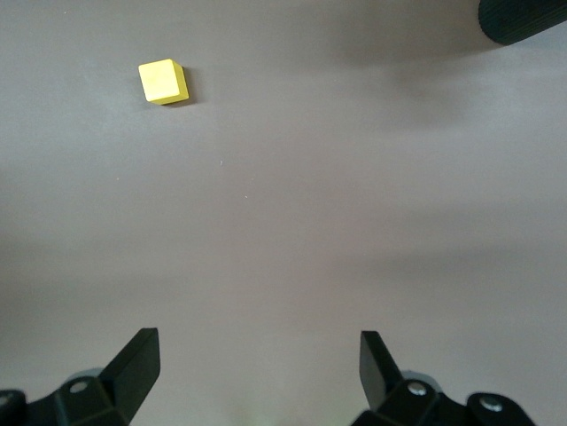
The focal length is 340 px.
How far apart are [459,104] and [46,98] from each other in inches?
25.42

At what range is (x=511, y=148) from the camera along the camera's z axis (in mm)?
540

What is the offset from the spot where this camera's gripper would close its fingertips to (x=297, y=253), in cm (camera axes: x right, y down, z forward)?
(3.0, 0.6, 41.6)

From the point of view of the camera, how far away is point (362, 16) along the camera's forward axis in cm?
50.5

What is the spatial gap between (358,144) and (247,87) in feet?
0.64

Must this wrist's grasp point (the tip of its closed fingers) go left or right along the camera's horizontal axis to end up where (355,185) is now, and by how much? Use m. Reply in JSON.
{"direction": "right", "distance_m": 0.124}

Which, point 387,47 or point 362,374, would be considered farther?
point 387,47

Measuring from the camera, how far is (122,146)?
1.798 feet

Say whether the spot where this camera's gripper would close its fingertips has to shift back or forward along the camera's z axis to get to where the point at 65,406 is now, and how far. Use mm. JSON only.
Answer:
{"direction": "back", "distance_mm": 64}

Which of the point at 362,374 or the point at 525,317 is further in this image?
the point at 525,317

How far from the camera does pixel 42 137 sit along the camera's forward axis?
0.55 metres

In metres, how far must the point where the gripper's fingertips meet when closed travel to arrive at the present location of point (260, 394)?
0.55

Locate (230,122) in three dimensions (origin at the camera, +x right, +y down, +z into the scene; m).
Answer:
(-0.086, -0.144, 0.539)

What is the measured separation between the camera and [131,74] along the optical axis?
52.6 centimetres

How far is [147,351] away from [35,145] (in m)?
0.56

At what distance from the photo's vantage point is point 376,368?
0.395 feet

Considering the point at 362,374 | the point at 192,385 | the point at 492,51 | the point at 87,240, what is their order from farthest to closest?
1. the point at 192,385
2. the point at 87,240
3. the point at 492,51
4. the point at 362,374

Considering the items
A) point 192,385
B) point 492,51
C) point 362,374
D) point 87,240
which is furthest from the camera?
point 192,385

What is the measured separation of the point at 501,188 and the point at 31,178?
771 mm

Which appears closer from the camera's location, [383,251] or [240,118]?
[240,118]

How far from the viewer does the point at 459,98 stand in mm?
526

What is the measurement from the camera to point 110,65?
20.58 inches

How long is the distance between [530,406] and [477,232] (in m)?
0.36

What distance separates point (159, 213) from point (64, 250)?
0.18m

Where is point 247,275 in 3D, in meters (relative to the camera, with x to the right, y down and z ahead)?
(-0.065, 0.105, 0.590)

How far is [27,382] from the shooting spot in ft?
2.09

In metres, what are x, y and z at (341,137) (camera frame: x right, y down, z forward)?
(0.088, -0.122, 0.541)
